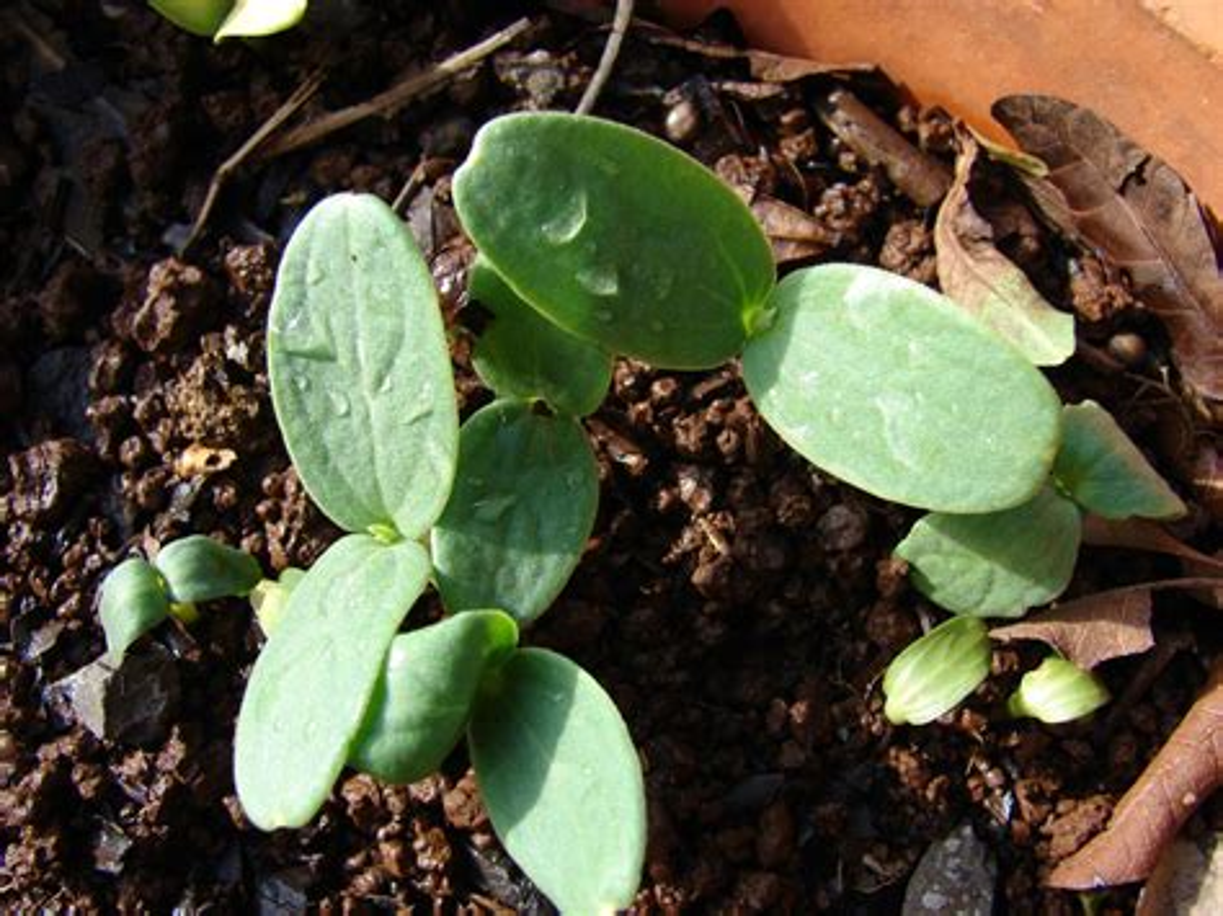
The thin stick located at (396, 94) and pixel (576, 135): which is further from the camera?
the thin stick located at (396, 94)
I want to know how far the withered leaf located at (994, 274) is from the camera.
roughly 299 mm
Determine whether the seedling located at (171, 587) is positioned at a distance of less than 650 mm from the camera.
yes
